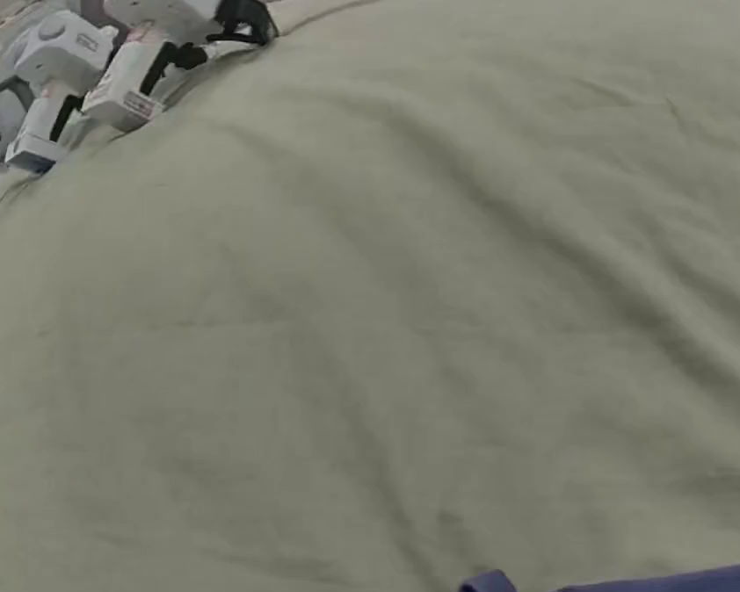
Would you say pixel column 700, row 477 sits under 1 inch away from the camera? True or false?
false
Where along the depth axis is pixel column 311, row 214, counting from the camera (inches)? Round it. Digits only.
9
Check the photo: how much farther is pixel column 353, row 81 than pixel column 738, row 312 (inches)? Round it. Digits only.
9
